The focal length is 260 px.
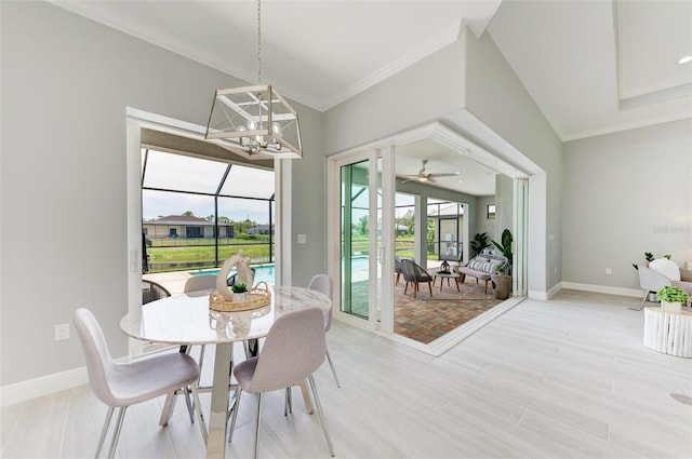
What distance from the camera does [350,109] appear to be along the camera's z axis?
3.30 m

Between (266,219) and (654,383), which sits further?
(266,219)

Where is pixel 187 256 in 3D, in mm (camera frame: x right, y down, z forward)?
(-3862, 659, 6340)

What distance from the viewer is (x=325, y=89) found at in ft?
10.7

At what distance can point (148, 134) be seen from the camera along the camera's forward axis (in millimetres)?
3641

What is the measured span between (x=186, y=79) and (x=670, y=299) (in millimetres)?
5354

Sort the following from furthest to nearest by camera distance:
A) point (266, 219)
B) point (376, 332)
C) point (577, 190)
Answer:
point (266, 219) > point (577, 190) > point (376, 332)

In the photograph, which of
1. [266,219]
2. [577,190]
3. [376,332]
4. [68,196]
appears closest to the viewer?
[68,196]

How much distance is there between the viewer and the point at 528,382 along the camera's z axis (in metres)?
2.08

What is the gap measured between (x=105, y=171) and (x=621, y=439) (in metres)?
4.02

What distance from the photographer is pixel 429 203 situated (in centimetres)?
1036

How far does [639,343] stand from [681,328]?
0.39 metres

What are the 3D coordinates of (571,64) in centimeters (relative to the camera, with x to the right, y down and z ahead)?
(275, -202, 318)

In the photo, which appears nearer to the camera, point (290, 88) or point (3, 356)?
point (3, 356)

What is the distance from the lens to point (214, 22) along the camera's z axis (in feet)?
7.22

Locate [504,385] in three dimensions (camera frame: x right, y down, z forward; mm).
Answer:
(1252, 1230, 2055)

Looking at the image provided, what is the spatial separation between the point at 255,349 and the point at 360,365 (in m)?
1.01

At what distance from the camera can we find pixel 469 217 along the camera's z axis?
34.2 ft

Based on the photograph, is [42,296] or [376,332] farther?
[376,332]

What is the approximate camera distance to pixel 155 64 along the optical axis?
2330mm

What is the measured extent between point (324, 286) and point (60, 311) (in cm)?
200

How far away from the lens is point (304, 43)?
8.12 feet

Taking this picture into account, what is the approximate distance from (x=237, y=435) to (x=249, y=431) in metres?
0.07
